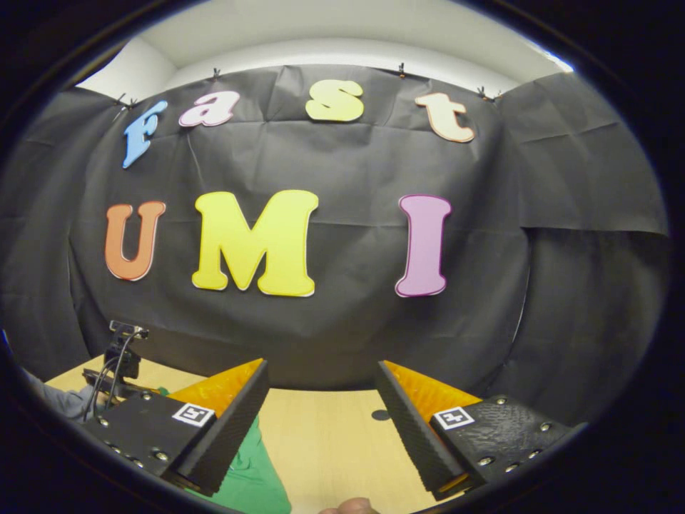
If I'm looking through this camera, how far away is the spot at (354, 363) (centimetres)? 60 cm.
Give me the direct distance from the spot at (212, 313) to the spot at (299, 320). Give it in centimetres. Looks like 25 cm.
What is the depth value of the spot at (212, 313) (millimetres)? I'd estimate 552 mm.
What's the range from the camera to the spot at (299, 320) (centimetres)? It's about 57 cm away.
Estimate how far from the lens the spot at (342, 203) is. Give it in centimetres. I'd say 60 cm.
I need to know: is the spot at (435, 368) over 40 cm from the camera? yes
